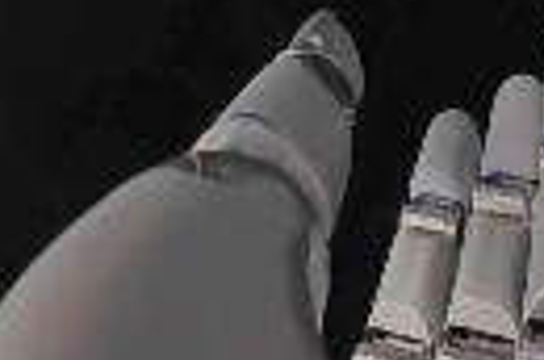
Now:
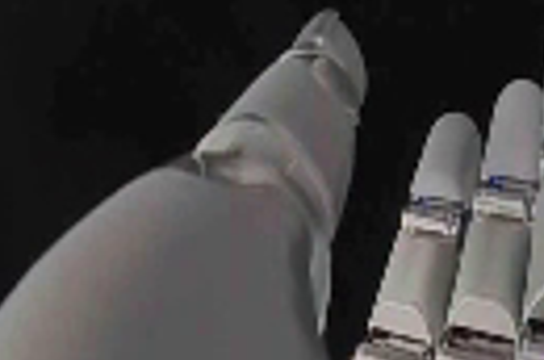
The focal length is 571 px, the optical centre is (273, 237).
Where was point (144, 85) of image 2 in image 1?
[164, 140]
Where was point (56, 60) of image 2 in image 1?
[76, 112]
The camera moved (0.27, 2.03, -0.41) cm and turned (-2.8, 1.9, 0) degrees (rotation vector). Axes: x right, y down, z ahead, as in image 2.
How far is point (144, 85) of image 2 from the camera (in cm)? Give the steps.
In image 1: (164, 140)
Lens distortion: too large to triangulate
Estimated depth ~ 67.0 cm
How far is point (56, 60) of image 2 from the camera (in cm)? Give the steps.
In image 1: (76, 112)
Lens distortion: too large to triangulate
Estimated depth ~ 70.9 cm
